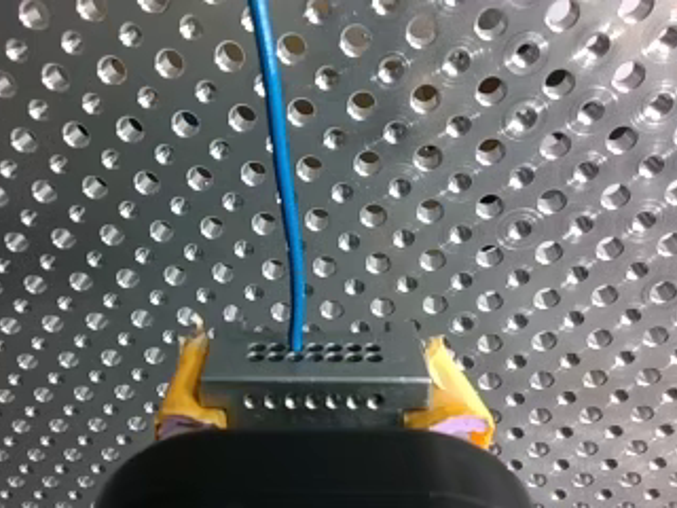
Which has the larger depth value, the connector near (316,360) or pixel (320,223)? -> Pixel (320,223) is the farther one.
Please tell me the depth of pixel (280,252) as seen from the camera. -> It's 239 millimetres away.
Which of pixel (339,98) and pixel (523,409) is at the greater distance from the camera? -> Pixel (523,409).
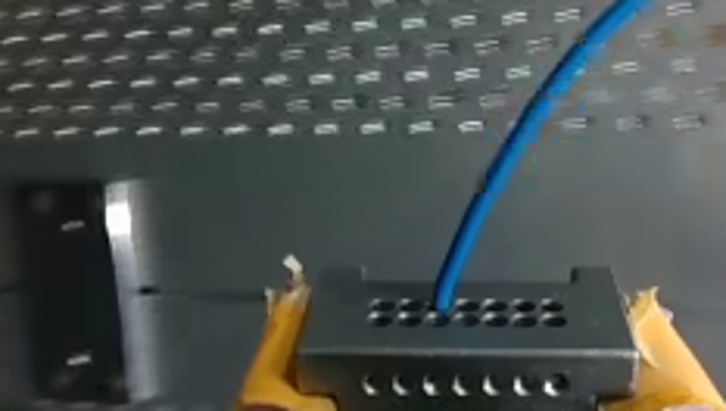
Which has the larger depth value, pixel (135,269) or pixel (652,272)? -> Pixel (135,269) is the farther one.
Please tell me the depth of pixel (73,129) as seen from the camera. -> It's 416 millimetres away.
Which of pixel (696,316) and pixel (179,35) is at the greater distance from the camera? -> Pixel (179,35).
